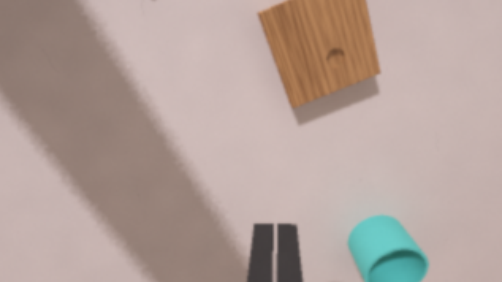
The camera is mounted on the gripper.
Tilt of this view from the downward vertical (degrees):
22 deg
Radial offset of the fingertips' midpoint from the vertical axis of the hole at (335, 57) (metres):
0.068 metres
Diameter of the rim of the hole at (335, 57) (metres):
0.012 metres
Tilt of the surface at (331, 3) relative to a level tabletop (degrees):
0 deg
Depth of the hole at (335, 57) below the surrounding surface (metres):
0.004 metres
